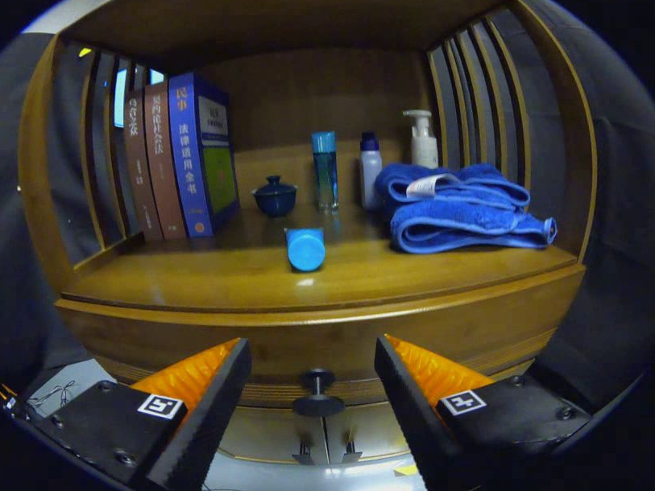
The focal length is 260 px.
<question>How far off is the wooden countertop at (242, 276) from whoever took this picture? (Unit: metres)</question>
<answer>0.212 m</answer>
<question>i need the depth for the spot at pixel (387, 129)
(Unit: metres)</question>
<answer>0.439 m</answer>
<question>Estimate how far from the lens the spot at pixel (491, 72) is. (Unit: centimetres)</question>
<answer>22.5 cm</answer>
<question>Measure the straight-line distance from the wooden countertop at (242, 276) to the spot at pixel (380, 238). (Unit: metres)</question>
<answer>0.149 m</answer>
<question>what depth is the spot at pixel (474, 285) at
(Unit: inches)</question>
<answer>6.7 in</answer>
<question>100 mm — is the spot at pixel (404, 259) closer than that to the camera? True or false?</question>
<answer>false</answer>
